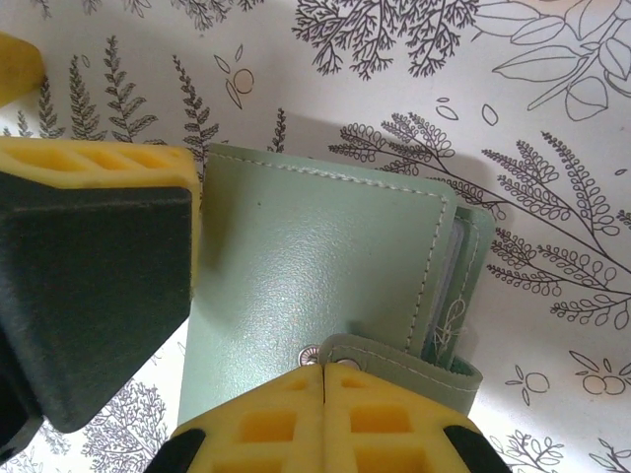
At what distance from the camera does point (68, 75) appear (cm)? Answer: Somewhere near 14.4 cm.
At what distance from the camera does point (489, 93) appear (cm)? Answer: Somewhere near 9.5 cm.
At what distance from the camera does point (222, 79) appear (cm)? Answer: Somewhere near 12.1 cm.
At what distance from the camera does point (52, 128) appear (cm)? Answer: Somewhere near 15.2 cm.
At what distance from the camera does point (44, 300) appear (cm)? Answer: Somewhere near 6.3 cm.
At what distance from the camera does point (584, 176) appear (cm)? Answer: Somewhere near 9.1 cm.
